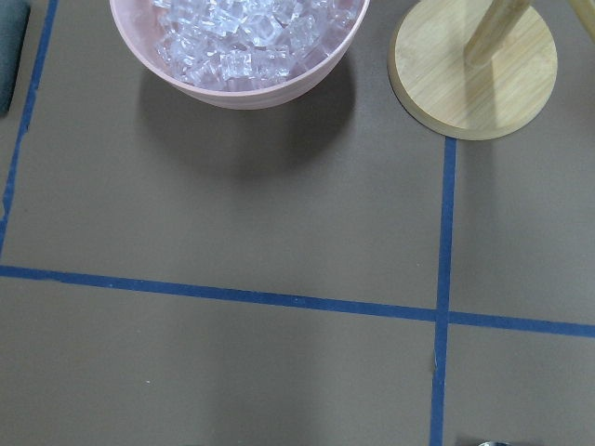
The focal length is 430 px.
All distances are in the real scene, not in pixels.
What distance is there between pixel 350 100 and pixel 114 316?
28.8 centimetres

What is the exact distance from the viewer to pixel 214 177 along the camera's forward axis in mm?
395

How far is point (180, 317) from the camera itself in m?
0.375

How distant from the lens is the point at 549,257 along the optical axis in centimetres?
36.9

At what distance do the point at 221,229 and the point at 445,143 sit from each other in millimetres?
217

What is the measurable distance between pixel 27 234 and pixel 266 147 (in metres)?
0.234

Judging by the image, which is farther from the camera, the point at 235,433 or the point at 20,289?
the point at 20,289

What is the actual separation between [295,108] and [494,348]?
0.273 m

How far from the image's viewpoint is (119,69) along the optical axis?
41.8 cm

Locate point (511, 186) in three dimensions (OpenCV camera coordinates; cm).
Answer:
(18.9, -3.1, 38.1)

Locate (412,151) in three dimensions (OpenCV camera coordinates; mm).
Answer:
(103, -63, 390)

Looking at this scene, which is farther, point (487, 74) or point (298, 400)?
point (487, 74)

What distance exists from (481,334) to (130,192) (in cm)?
33.3

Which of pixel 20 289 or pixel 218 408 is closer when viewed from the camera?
pixel 218 408

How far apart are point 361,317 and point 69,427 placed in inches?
10.44

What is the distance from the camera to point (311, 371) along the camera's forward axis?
0.362 meters

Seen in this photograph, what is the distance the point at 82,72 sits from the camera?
16.51 inches

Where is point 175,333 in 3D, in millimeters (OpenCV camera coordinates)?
(-107, 97, 373)

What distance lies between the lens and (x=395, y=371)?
1.178 feet

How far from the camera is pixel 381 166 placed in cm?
38.9

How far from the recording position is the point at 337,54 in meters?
0.309
